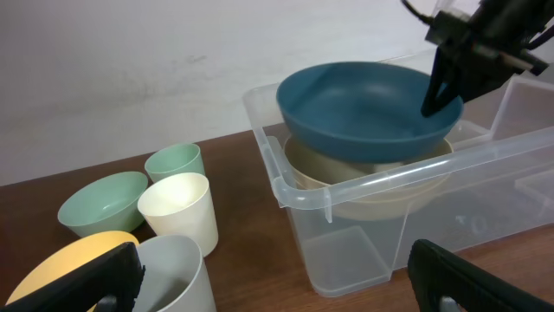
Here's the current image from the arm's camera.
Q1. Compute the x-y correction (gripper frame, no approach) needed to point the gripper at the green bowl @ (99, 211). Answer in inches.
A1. 10.9 inches left, then 7.6 inches down

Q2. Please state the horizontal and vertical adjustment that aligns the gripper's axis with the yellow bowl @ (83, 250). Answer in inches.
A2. 8.6 inches left, then 6.3 inches down

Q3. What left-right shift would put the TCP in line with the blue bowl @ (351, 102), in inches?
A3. 4.0 inches right

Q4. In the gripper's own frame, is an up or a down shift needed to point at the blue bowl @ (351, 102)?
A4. down

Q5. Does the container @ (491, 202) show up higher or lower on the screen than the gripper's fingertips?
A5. higher

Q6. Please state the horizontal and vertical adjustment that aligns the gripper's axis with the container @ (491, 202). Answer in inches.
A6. 7.3 inches right, then 2.7 inches down

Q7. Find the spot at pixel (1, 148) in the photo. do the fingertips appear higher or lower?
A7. lower

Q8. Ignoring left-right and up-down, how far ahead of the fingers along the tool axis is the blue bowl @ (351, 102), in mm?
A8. 310 millimetres

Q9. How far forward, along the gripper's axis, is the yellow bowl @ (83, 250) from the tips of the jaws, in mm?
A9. 164 millimetres

